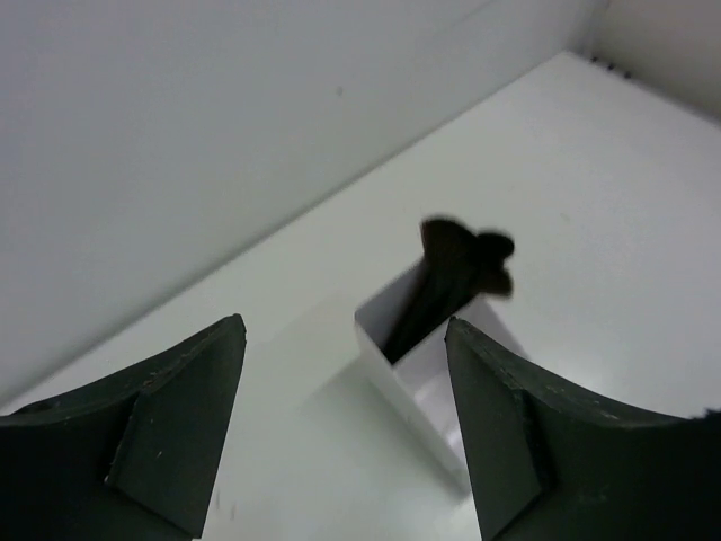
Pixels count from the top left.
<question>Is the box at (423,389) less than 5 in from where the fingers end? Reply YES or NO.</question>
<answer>NO</answer>
